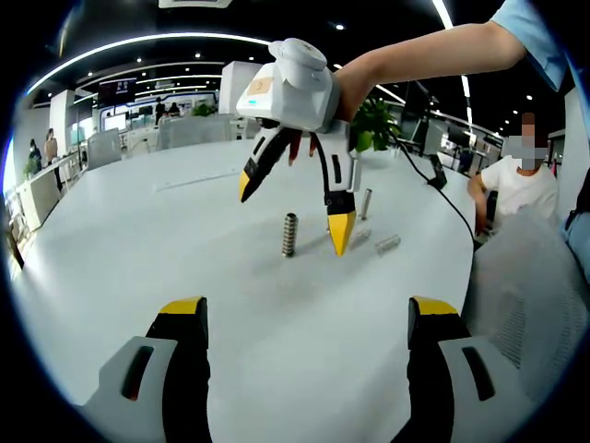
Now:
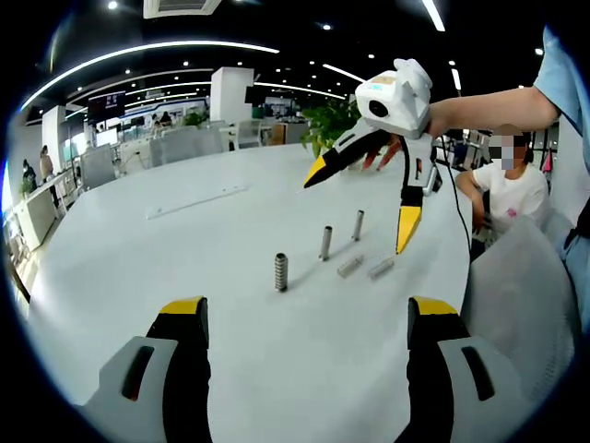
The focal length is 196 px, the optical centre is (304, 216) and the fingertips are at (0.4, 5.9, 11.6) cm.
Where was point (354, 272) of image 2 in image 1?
[361, 245]
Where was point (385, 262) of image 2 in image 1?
[393, 238]
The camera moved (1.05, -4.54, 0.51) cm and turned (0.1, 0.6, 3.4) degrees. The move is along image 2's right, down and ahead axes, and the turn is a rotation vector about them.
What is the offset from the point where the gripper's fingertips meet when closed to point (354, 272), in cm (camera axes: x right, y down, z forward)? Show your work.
In image 1: (361, 245)
Lens distortion: too large to triangulate
Depth by eye ≈ 28.2 cm
Right of the camera ≈ 7.6 cm
Down from the camera ≈ 8.6 cm
Offset = (right, down, depth) − fingertips = (7.6, 8.6, 28.2) − (0.4, 5.9, 11.6) = (7.2, 2.7, 16.6) cm
Would the fingertips close on that exact spot? no
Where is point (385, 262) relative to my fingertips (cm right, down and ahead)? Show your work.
In image 1: (393, 238)
Lens distortion: too large to triangulate
Depth by eye ≈ 28.5 cm
Right of the camera ≈ 12.9 cm
Down from the camera ≈ 7.3 cm
Offset = (right, down, depth) − fingertips = (12.9, 7.3, 28.5) − (0.4, 5.9, 11.6) = (12.5, 1.4, 16.9) cm
Would the fingertips close on that exact spot? no
